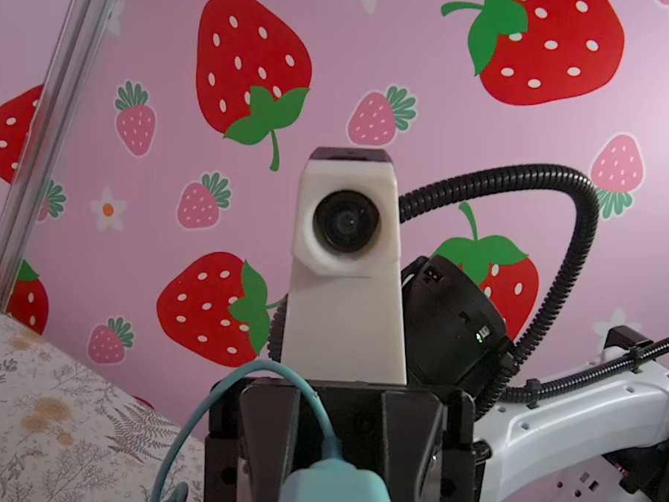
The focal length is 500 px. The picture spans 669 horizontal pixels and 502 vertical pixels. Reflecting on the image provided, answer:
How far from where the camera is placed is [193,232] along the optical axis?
0.770m

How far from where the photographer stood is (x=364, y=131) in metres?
0.720

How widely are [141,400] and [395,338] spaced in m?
0.746

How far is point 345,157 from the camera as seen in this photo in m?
0.175

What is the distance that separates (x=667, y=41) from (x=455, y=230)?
324 mm

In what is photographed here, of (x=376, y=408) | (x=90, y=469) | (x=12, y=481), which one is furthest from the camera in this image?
(x=90, y=469)

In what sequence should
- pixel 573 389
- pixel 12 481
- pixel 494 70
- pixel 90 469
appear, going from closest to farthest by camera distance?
1. pixel 573 389
2. pixel 12 481
3. pixel 90 469
4. pixel 494 70

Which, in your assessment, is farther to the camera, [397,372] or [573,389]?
[573,389]

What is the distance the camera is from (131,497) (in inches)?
21.84

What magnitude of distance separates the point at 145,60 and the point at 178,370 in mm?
434

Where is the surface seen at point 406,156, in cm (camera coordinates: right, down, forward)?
(9.9, -11.4, 71.3)

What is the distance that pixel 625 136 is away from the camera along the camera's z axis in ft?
2.191

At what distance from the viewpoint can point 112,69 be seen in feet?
2.554

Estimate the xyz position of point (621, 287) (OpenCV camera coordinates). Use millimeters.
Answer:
(393, 52, 678)

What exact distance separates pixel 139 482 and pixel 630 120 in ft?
2.469

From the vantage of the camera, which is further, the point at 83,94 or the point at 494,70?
the point at 83,94

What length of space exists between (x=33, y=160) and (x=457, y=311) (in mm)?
758

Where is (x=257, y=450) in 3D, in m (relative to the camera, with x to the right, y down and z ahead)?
(-0.022, 0.053, 0.134)

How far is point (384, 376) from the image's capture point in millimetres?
176

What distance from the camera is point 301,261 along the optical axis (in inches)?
6.99

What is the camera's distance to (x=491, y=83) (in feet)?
2.262

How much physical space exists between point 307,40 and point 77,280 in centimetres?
49.5
